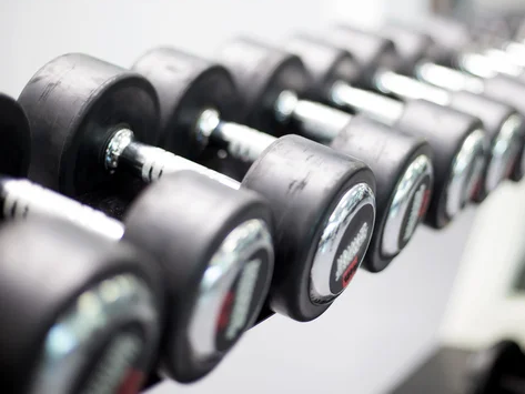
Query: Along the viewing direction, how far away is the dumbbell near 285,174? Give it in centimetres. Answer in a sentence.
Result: From the viewpoint of this photo, the dumbbell near 285,174 is 74 cm away.
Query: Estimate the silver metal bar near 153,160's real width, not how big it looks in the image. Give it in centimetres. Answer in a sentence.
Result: To fit around the silver metal bar near 153,160, the fingers should spread 3 cm.
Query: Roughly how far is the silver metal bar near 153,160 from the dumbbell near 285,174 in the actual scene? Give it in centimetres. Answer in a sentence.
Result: A straight line from the silver metal bar near 153,160 to the dumbbell near 285,174 would be 11 cm long.
